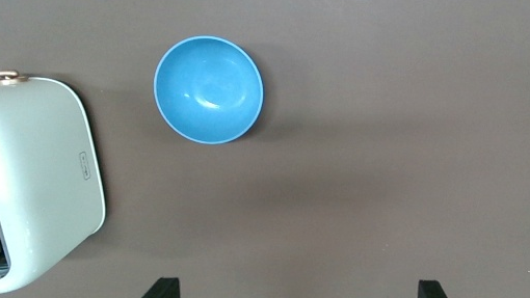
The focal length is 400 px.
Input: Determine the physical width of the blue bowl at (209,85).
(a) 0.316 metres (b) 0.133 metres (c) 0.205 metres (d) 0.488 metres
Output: b
